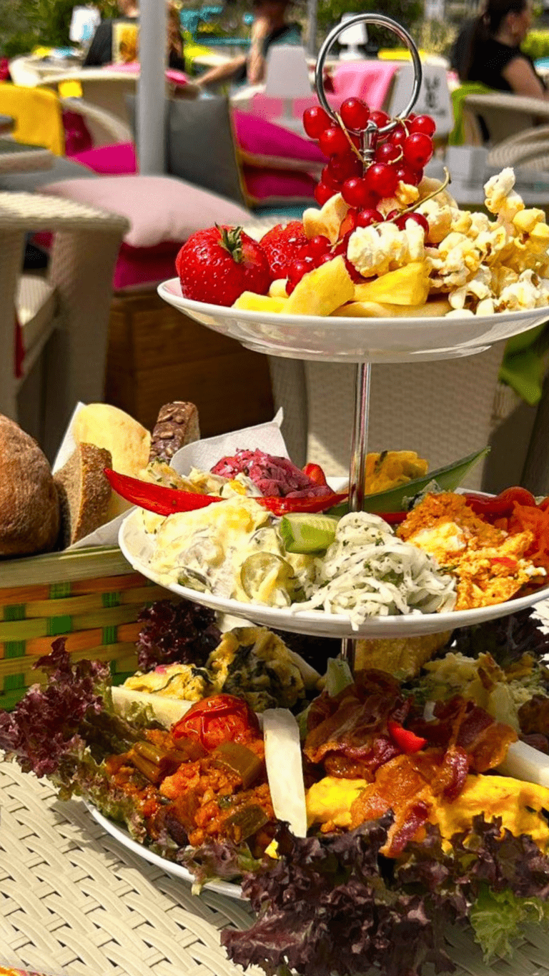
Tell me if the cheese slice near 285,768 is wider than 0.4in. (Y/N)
Y
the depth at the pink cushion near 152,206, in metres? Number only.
2.84
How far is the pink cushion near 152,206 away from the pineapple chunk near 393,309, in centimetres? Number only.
182
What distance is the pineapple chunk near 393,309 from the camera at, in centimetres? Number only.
107
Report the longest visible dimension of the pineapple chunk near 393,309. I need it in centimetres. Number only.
7
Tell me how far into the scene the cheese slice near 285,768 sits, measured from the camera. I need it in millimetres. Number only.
1113
